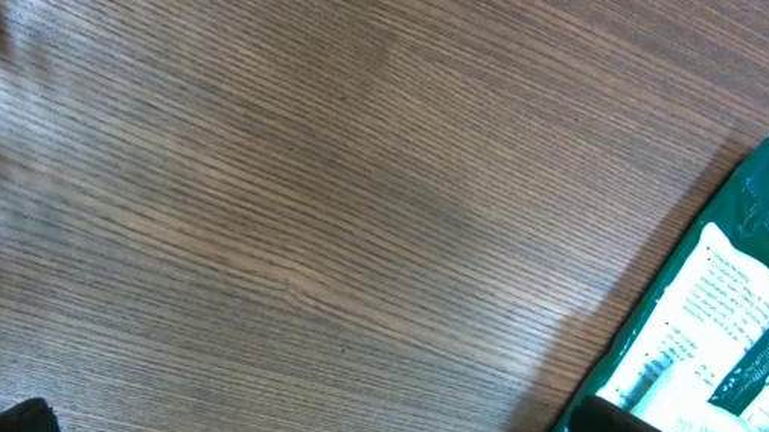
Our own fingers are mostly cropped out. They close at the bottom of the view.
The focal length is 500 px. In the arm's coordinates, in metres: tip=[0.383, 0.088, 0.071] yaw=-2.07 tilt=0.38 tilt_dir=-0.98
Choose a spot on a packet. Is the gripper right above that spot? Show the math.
Packet: pixel (722, 294)
Where the gripper would land: (271, 317)
Offset right in the picture ≈ 0.183 m
Offset up in the picture ≈ 0.005 m
Picture right, in the arm's axes = (cos(yaw), sin(yaw)) = (cos(-2.07), sin(-2.07)) = (-0.479, -0.878)
Picture up, in the arm's axes = (-sin(yaw), cos(yaw)) = (0.878, -0.479)
Move = offset right · picture right + offset up · picture up = 0.183 · (-0.479, -0.878) + 0.005 · (0.878, -0.479) = (-0.083, -0.163) m
Target = tip + move = (0.383, 0.088) + (-0.083, -0.163) = (0.300, -0.075) m
Distance to move = √((-0.083)² + (-0.163)²) = 0.183 m
Lined up (within 0.02 m)? 0.183 ≥ 0.02, so no
